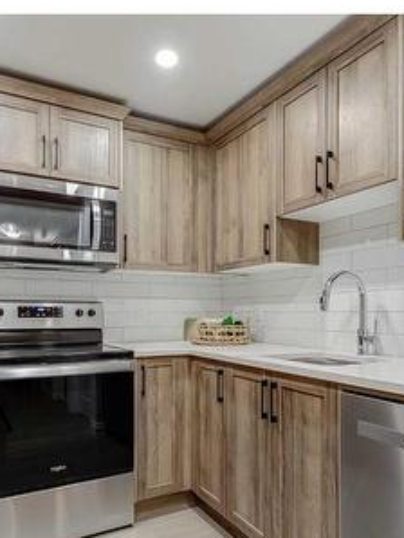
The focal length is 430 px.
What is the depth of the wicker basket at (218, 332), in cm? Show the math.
Opposite edges: (193, 332), (249, 335)
Physical size ~ 34.6 cm
Size in pixels = sqrt((249 - 193)**2 + (335 - 332)**2) = 56 px
Distance from the camera = focal length * physical size / size in pixels = 430 * 34.6 / 56 = 265.7 cm
